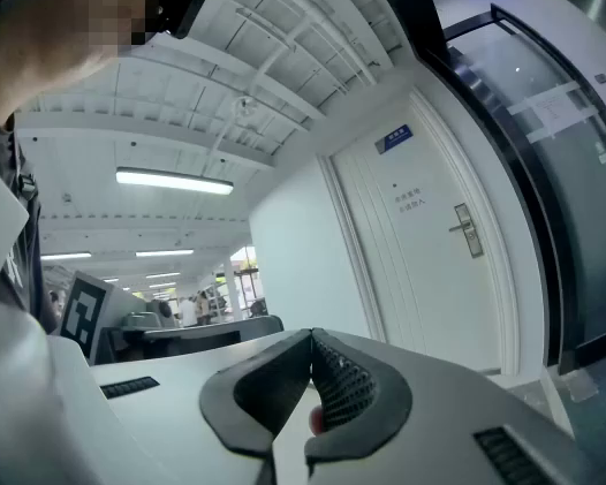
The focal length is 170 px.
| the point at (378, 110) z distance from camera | 3.7 ft |
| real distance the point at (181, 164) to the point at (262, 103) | 4.0 ft |
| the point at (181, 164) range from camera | 5.7 ft |
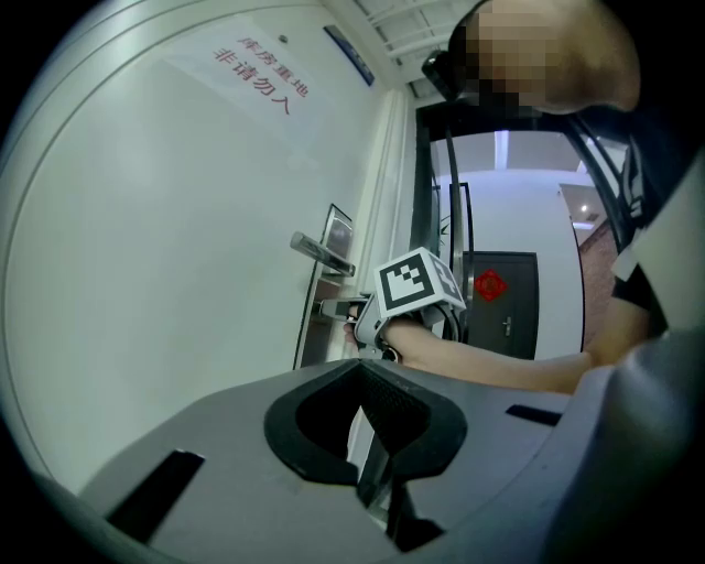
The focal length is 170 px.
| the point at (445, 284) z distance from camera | 0.5 ft |
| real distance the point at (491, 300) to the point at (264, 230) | 11.5 ft |
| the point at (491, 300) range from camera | 8.2 ft |
